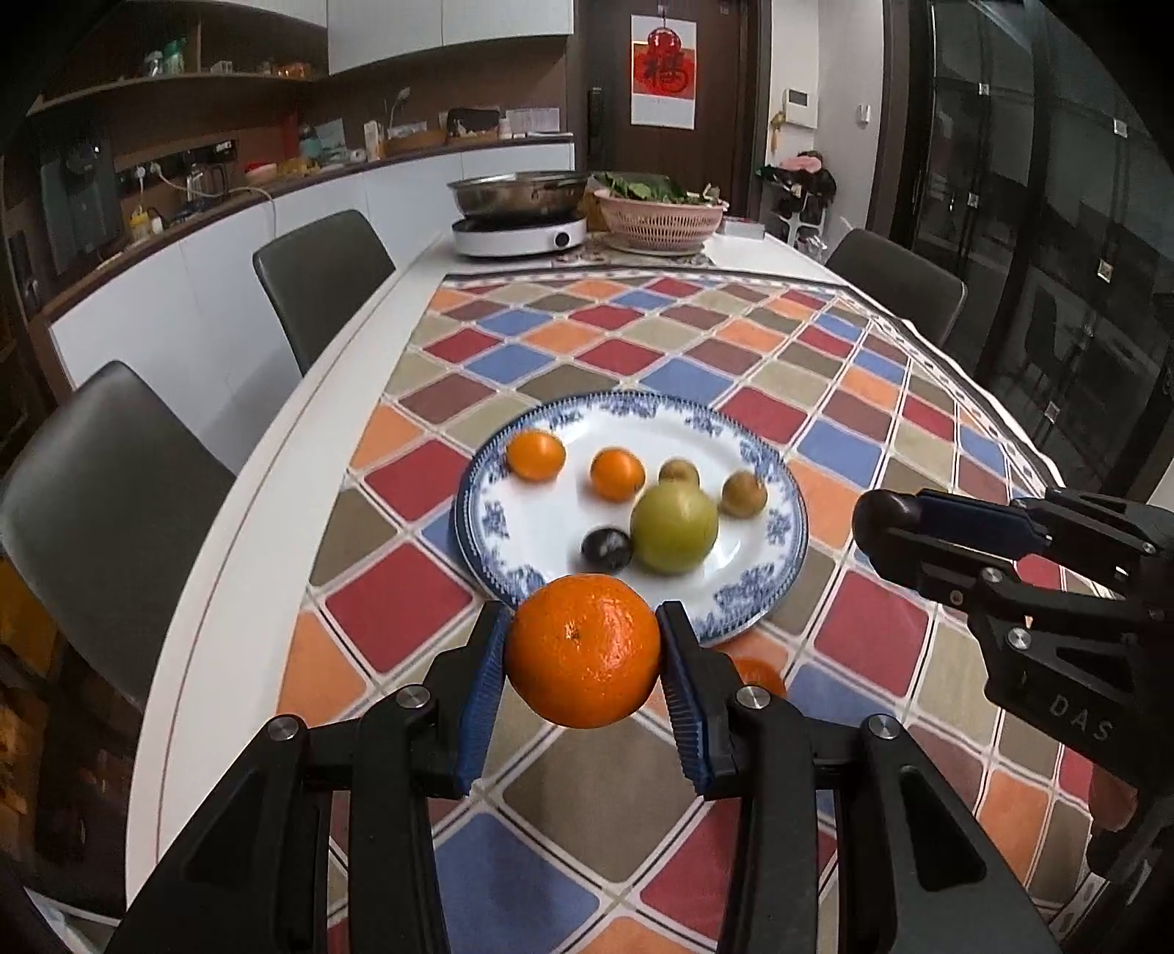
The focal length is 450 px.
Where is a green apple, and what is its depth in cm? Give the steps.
Position in the image: (673, 530)
Edge pixels: (672, 576), (676, 480)
Size in the image = √((676 - 672)² + (576 - 480)²) = 96 px
Actual size ≈ 5.1 cm
Depth = focal length · actual size / size in the image = 450 · 5.1 / 96 = 23.9 cm
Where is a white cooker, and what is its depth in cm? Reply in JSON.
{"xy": [518, 237], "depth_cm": 64.9}
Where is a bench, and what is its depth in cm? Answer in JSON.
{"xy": [243, 588], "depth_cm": 23.5}
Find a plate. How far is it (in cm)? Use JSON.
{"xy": [485, 507], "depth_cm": 27.0}
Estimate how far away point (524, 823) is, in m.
0.155
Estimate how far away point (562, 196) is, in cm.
62.8
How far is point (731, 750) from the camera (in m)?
0.065
